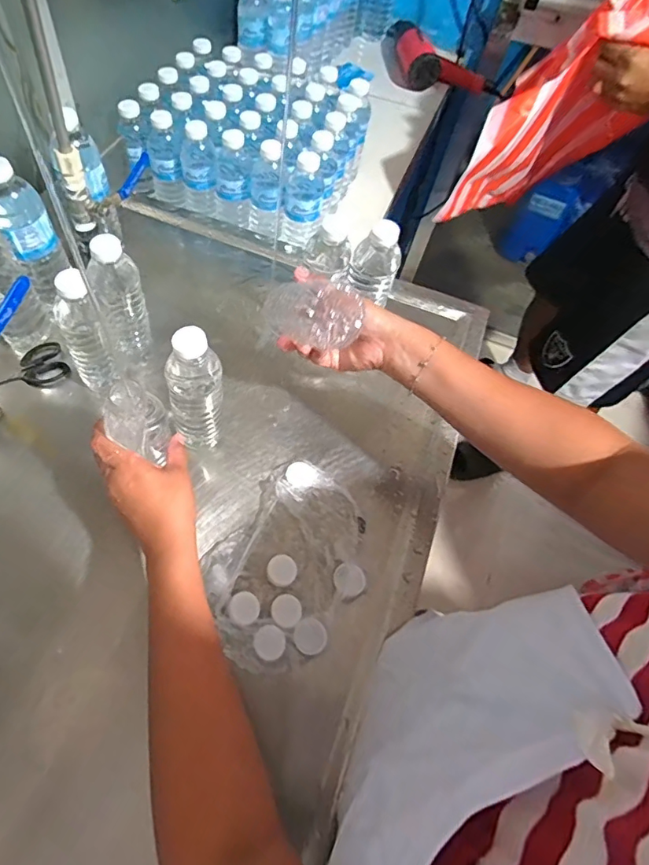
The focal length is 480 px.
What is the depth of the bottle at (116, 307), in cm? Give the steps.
Edge pixels: (96, 235), (147, 358)
Physical size: about 15.9 cm
Size in pixels = sqrt((147 - 96)^2 + (358 - 235)^2) = 133 px
Distance = focal length * physical size / size in pixels = 480 * 15.9 / 133 = 57.4 cm
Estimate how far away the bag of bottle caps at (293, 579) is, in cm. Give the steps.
Edge pixels: (284, 464), (284, 667)
Physical size: about 21.4 cm
Size in pixels = 667 - 464 = 203 px
Distance = focal length * physical size / size in pixels = 480 * 21.4 / 203 = 50.6 cm
